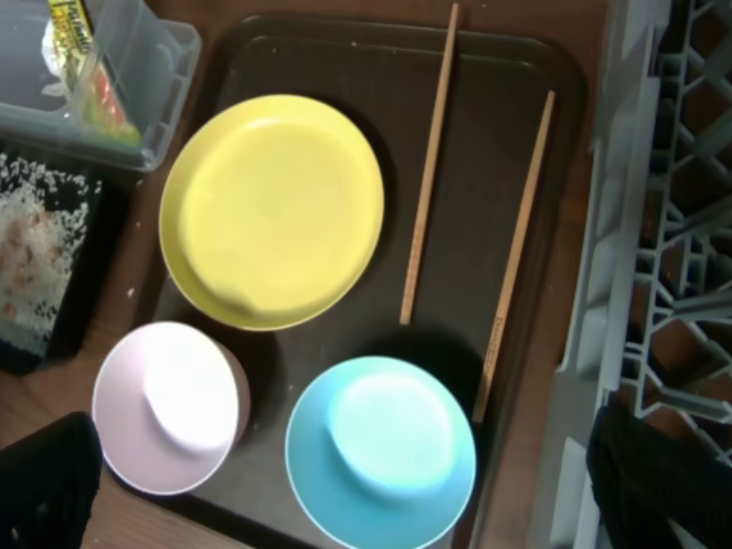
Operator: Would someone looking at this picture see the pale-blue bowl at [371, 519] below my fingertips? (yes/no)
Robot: yes
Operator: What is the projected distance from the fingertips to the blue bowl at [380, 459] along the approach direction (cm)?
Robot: approx. 19.0 centimetres
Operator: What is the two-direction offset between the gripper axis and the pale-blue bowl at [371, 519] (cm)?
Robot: 2.4 centimetres right and 21.1 centimetres down
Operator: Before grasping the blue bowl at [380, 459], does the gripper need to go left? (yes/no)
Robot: no
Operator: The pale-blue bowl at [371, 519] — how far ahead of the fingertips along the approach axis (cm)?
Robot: approx. 15.6 centimetres
